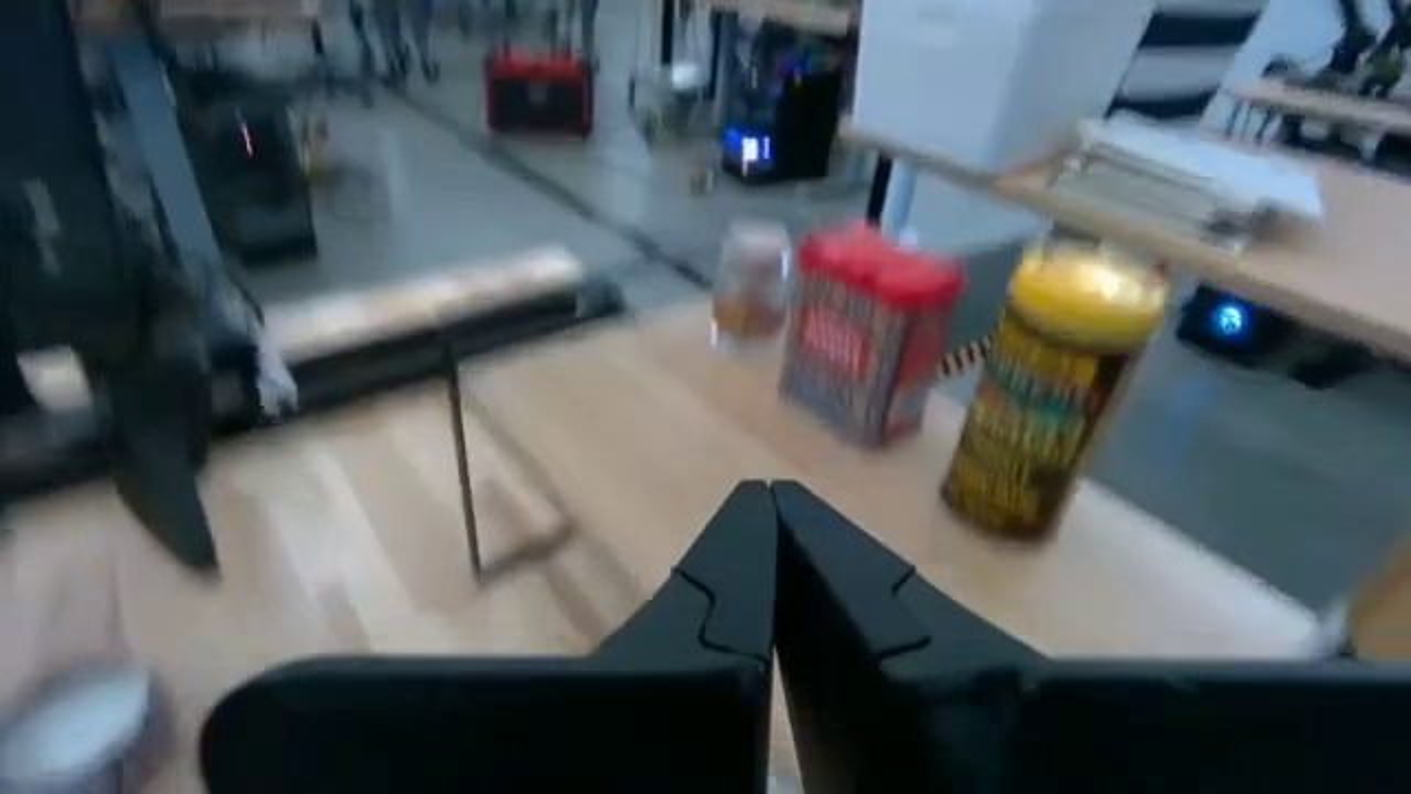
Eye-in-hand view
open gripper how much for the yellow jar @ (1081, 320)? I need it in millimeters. 41 millimeters.
